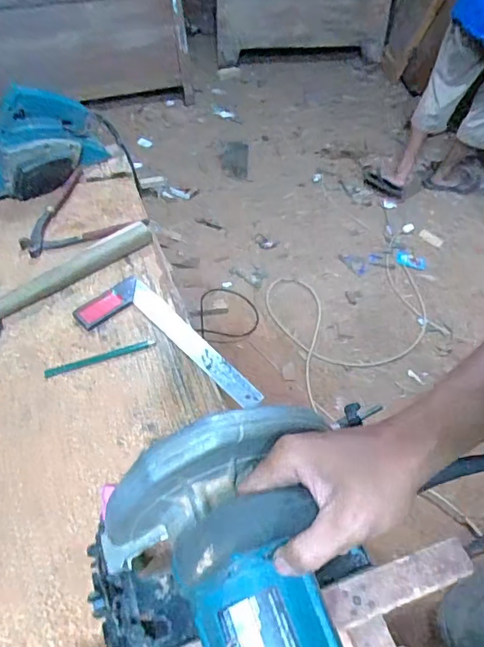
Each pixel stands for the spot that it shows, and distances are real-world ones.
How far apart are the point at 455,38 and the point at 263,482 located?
2.284 m

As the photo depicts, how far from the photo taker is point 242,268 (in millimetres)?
1929

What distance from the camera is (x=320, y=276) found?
1.923m

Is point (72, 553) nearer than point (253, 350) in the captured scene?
Yes

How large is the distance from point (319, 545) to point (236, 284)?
1594 mm

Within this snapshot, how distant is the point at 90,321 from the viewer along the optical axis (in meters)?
0.778

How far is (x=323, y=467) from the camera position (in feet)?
0.989

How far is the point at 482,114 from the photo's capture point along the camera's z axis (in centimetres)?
214.9

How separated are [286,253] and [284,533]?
1775 millimetres

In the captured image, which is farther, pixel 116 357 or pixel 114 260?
pixel 114 260

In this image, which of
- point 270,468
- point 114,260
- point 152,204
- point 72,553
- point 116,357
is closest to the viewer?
point 270,468

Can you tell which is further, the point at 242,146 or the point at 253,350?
the point at 242,146

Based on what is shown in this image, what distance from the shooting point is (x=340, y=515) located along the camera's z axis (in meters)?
0.289

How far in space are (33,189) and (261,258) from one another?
1136 millimetres

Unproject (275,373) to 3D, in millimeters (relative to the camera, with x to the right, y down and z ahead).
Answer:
(109, 164, 1610)

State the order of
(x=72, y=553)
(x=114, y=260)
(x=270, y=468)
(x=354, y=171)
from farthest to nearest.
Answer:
(x=354, y=171)
(x=114, y=260)
(x=72, y=553)
(x=270, y=468)

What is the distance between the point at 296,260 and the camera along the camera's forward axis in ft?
6.515

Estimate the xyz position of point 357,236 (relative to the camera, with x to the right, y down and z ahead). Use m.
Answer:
(0.490, -0.367, 2.124)

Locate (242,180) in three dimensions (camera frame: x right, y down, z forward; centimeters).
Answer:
(0.2, -71.1, 250.3)

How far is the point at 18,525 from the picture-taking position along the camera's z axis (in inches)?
22.64

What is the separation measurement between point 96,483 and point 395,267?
163.3 cm

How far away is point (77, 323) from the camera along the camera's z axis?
77.7 centimetres

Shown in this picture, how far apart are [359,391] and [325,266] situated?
587mm
